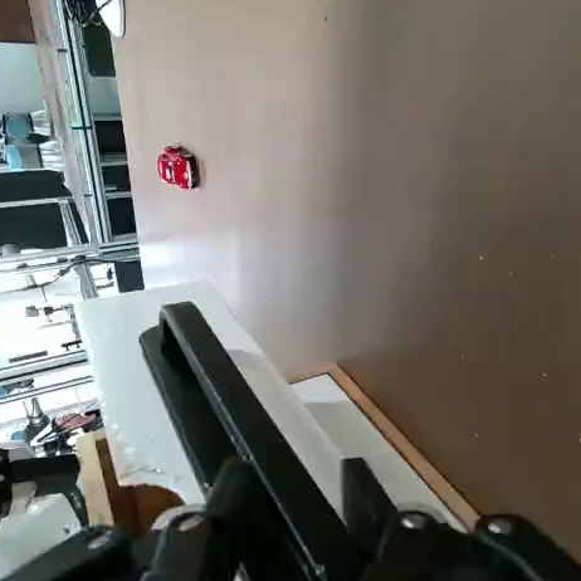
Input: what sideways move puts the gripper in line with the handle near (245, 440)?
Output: 0.7 in to the left.
